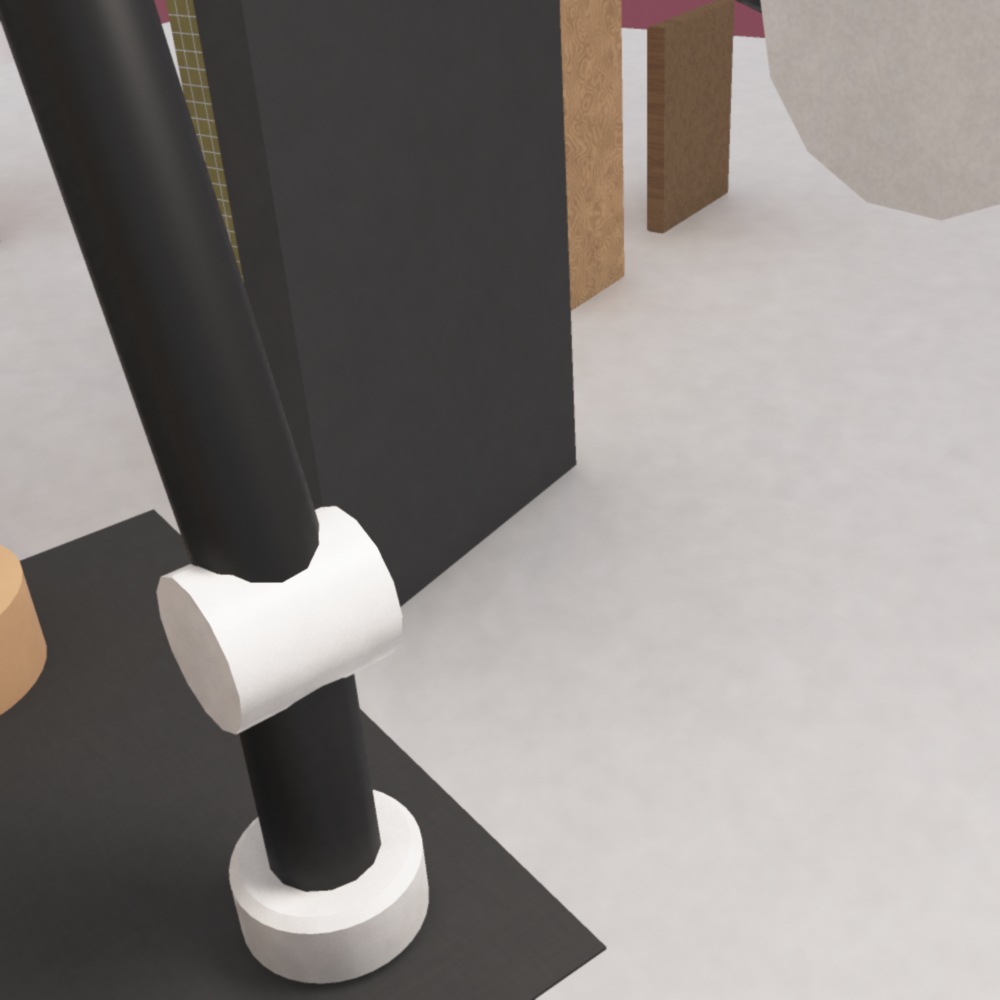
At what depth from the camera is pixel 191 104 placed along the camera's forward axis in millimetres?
2306

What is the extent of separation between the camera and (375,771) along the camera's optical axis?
552mm

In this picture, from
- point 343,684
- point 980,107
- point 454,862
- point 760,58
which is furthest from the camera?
point 760,58

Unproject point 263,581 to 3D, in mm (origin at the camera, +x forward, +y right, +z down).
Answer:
(387, -74, 25)

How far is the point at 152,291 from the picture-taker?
360mm

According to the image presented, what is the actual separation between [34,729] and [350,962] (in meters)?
0.226

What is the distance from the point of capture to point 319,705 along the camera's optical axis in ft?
1.345

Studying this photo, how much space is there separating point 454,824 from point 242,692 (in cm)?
17.4

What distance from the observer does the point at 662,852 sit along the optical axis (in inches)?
52.49

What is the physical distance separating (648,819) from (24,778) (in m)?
0.924

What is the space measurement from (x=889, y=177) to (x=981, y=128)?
0.016 metres

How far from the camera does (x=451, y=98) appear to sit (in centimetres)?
153.7

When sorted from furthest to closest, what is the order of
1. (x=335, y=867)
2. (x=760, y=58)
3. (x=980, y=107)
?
(x=760, y=58) > (x=335, y=867) > (x=980, y=107)

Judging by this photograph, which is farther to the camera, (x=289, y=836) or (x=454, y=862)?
(x=454, y=862)

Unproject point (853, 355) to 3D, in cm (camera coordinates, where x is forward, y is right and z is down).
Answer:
(233.3, 66.2, -27.1)

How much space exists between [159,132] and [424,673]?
4.277 feet

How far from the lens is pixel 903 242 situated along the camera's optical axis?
280.9 cm

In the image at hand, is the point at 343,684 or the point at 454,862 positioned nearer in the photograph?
the point at 343,684

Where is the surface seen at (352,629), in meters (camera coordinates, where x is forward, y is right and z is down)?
(0.398, -0.047, 0.041)

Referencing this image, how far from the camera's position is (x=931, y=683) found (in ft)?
5.041

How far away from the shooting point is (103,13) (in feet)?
1.119

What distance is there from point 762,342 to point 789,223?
68.2 centimetres
